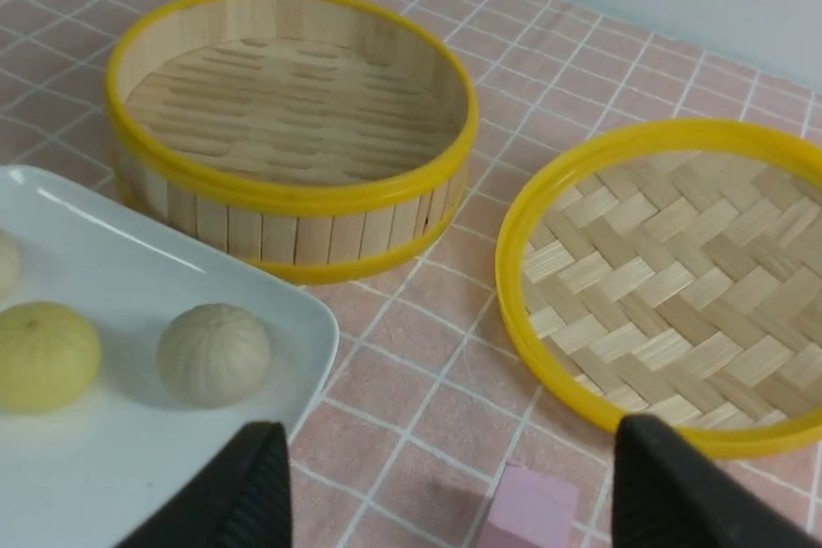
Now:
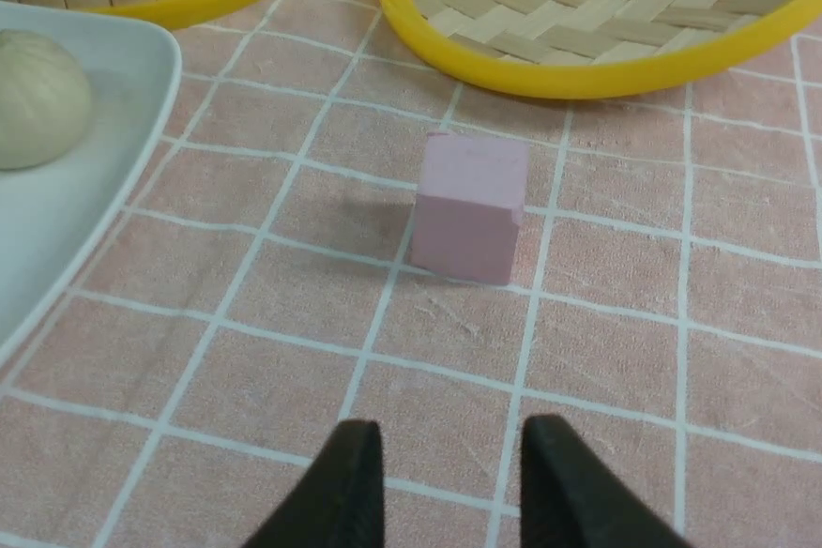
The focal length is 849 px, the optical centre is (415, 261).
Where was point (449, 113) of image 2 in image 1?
[528, 410]
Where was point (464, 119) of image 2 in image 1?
[538, 420]
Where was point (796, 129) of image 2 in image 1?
[806, 491]
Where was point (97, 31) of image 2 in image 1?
[280, 295]
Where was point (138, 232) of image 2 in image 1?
hidden
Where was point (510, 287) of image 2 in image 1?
out of view
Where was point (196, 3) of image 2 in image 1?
[355, 268]
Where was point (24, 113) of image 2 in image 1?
[223, 378]
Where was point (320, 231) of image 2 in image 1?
[411, 507]
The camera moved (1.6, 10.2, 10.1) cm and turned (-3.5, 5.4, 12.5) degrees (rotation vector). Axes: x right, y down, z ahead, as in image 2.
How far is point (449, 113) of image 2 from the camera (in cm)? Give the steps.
In image 1: (528, 410)
Lens distortion: small
With the camera's turn undone = (528, 410) rotated by (3.5, -5.4, -12.5) degrees = (471, 337)
Disparity in y = 337 − 113 = 224 px
Pixels from centre = 337 − 261 = 76 px
Depth = (focal length × move down − pixels from centre × move ahead) ÷ disparity = (849 × 10.2 − 76 × 10.1) ÷ 224 = (8659.8 − 767.6) ÷ 224 = 7892.2 ÷ 224 = 35.2 cm
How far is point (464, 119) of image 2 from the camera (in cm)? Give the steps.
In image 1: (538, 420)
Lens distortion: small
With the camera's turn undone = (538, 420) rotated by (3.5, -5.4, -12.5) degrees = (482, 345)
Disparity in y = 345 − 119 = 226 px
Pixels from centre = 345 − 261 = 84 px
Depth = (focal length × move down − pixels from centre × move ahead) ÷ disparity = (849 × 10.2 − 84 × 10.1) ÷ 226 = (8659.8 − 848.4) ÷ 226 = 7811.4 ÷ 226 = 34.6 cm
